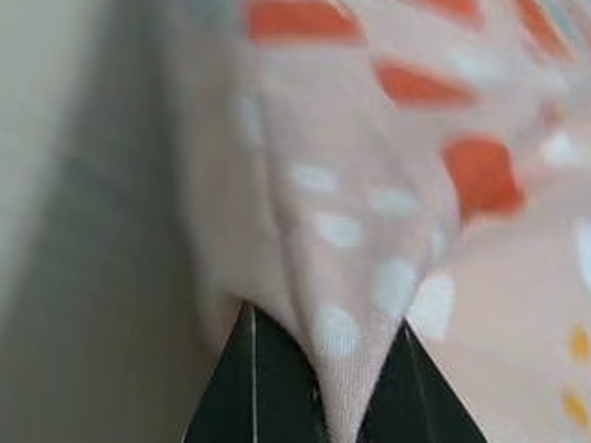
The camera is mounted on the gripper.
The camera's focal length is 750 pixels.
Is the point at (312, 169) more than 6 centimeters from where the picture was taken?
Yes.

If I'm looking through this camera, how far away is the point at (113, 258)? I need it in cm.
24.3 centimeters.

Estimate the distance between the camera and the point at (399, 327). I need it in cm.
8.9 centimeters.

